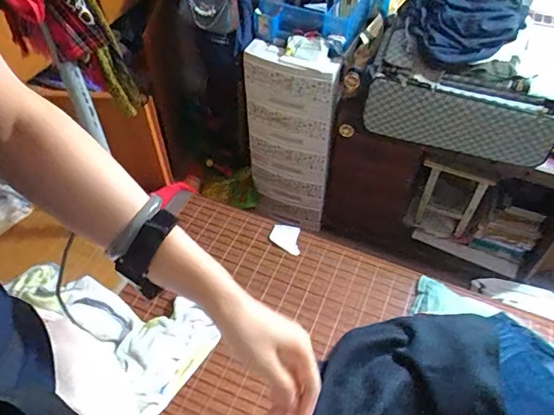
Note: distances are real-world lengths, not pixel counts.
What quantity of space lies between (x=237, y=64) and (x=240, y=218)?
0.543 metres

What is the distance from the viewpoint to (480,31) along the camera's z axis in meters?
1.161

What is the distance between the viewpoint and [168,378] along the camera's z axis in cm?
123.5

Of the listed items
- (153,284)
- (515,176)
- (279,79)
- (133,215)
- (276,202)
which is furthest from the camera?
(276,202)

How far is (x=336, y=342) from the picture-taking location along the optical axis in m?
1.328

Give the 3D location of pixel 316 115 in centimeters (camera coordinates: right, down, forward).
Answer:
(13.5, -31.8, 157.3)

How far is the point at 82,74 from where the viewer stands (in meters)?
1.160

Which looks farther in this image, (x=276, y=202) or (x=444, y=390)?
(x=276, y=202)

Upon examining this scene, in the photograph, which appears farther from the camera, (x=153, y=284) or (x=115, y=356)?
(x=115, y=356)

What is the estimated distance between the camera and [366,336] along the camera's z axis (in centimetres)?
127.4

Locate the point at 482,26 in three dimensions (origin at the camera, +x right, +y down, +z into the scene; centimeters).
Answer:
(52.5, -46.1, 116.1)

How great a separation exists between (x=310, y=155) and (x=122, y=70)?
0.742 m

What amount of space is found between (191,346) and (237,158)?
113.9cm

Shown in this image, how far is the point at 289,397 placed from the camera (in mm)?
418

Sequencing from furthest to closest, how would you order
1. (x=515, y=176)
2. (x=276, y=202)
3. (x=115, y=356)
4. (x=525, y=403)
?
1. (x=276, y=202)
2. (x=515, y=176)
3. (x=115, y=356)
4. (x=525, y=403)

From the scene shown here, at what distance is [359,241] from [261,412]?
3.122 ft

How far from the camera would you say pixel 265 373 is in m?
0.412

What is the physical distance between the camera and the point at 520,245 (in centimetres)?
162.7

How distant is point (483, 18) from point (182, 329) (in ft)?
3.800

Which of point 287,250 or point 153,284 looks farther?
point 287,250

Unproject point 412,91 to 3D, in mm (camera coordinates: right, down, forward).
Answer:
(380, -327, 1279)

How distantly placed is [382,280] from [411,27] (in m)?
0.740

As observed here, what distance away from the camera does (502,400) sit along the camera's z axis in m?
1.085
